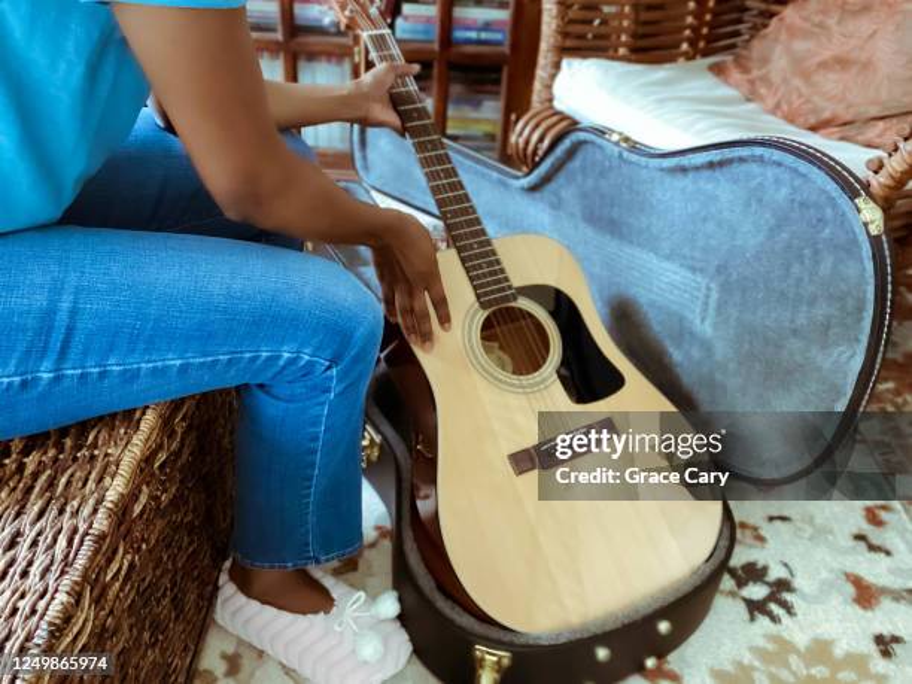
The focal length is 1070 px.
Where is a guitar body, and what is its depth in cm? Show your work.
Pixel: (505, 504)
Opposite edges: (452, 251), (592, 620)
Size in pixels = sqrt((592 - 452)^2 + (620 - 251)^2) = 395 px
Physical size: about 48.8 cm
Depth = focal length * physical size / size in pixels = 1070 * 48.8 / 395 = 132.2 cm
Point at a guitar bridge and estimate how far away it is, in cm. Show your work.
Pixel: (550, 450)
Opposite edges: (513, 468), (613, 422)
Size in pixels = sqrt((613 - 513)^2 + (468 - 422)^2) = 110 px
Physical size: about 13.7 cm
Depth = focal length * physical size / size in pixels = 1070 * 13.7 / 110 = 133.3 cm
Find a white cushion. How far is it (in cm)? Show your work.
Pixel: (677, 106)
Opposite edges: (558, 79), (876, 151)
Size in pixels = sqrt((876 - 558)^2 + (151 - 79)^2) = 326 px
Physical size: about 58.8 cm
Depth = focal length * physical size / size in pixels = 1070 * 58.8 / 326 = 193.0 cm
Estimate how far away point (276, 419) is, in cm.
121.4
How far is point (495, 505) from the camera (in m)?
1.304
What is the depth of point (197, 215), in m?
1.379
